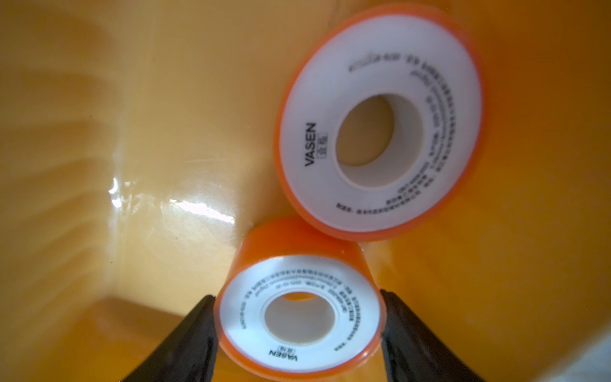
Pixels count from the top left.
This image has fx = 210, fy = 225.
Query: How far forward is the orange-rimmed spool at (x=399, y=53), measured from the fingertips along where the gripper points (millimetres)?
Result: It's 17 mm.
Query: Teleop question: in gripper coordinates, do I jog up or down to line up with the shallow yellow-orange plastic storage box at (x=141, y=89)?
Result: In the gripper's frame, pointing straight at the shallow yellow-orange plastic storage box at (x=141, y=89) requires the gripper to move up.
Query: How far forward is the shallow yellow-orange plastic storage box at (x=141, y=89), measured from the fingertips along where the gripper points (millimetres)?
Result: It's 30 mm.
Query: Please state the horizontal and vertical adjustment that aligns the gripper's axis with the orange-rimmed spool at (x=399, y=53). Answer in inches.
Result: The alignment correction needed for the orange-rimmed spool at (x=399, y=53) in the gripper's own frame is 1.2 in to the right and 3.6 in up.
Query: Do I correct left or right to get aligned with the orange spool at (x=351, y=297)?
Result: For the orange spool at (x=351, y=297), it's right.
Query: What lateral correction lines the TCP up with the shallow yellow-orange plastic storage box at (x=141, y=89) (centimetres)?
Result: About 6.5 cm to the left, I think.
